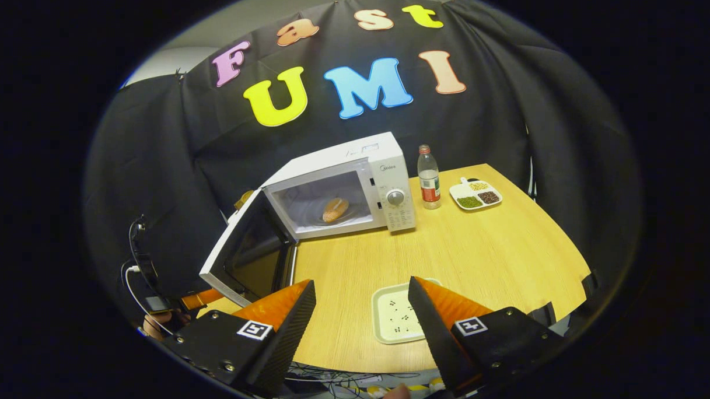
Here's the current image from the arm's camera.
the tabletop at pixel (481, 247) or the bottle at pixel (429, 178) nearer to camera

tabletop

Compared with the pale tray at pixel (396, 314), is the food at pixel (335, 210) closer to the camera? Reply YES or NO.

NO

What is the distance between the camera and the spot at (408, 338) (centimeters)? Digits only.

23.8

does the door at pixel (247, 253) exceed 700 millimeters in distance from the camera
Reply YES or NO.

NO

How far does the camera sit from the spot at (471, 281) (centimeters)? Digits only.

29.9

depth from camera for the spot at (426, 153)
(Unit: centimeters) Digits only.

48.4

